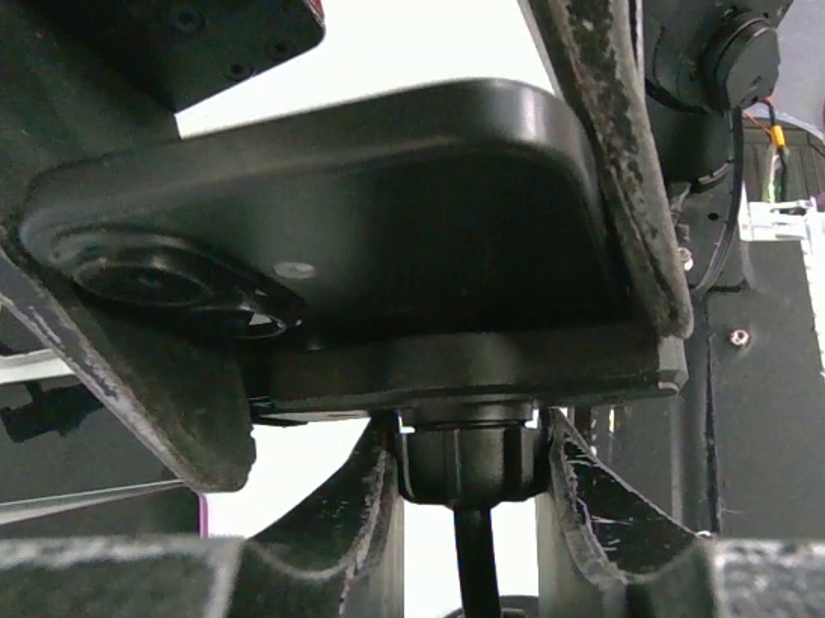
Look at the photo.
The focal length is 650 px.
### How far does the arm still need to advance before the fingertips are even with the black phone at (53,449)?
87 millimeters

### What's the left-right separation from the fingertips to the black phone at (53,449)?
226 millimeters to the left

